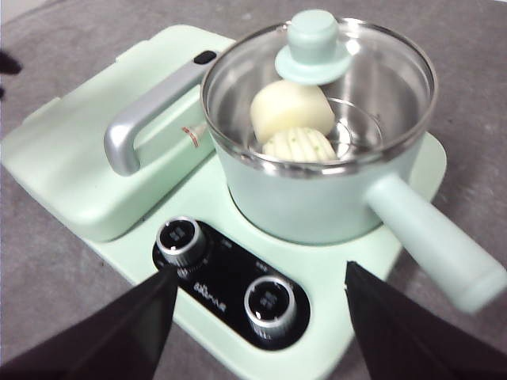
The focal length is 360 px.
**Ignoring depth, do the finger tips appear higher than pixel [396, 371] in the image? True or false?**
true

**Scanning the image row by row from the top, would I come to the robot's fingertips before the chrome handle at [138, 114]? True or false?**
false

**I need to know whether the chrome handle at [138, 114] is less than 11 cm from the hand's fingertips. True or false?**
false

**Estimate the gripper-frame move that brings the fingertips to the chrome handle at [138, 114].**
left 9.5 cm; up 2.5 cm; forward 17.7 cm

